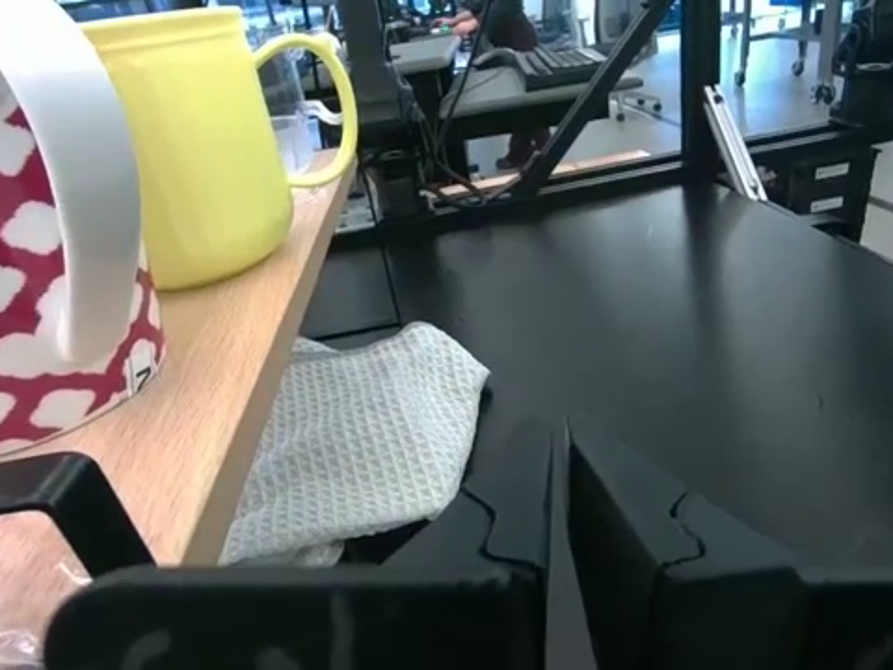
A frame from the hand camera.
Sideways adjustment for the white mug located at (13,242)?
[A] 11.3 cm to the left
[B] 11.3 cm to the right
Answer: [A] 11.3 cm to the left
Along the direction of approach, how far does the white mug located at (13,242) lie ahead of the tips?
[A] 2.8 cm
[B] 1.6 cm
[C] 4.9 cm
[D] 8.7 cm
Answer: [A] 2.8 cm
